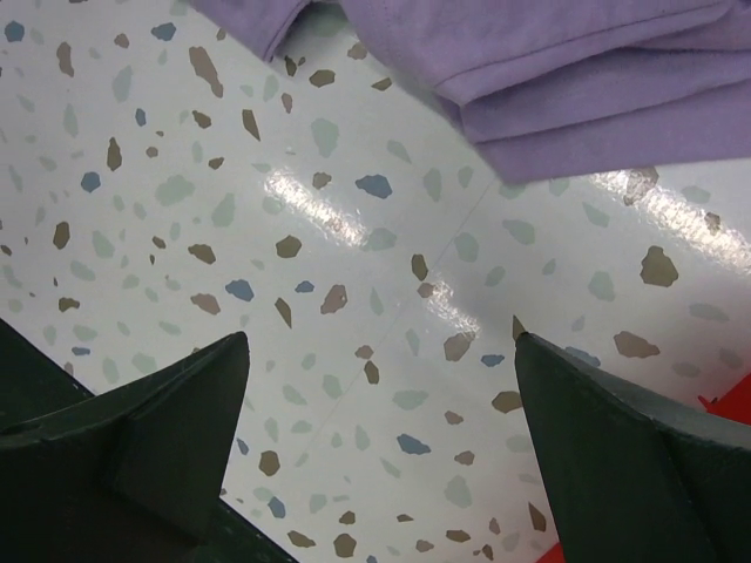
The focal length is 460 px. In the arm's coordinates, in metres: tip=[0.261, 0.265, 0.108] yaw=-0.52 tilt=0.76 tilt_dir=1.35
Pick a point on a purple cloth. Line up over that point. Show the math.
Purple cloth: at (565, 87)
Where the gripper would land: (432, 295)
Error right in the image ≈ 0.059 m
Error up in the image ≈ 0.096 m
Image right, in the arm's axes = (cos(yaw), sin(yaw)) = (cos(-0.52), sin(-0.52)) = (0.868, -0.497)
Image up, in the arm's axes = (-sin(yaw), cos(yaw)) = (0.497, 0.868)
Move = error right × image right + error up × image up = 0.059 × (0.868, -0.497) + 0.096 × (0.497, 0.868) = (0.099, 0.054) m
Goal = tip + move = (0.261, 0.265) + (0.099, 0.054) = (0.360, 0.319) m
Length of the move = √(0.099² + 0.054²) = 0.113 m
Lined up to begin with (within 0.02 m)? 0.113 ≥ 0.02, so no
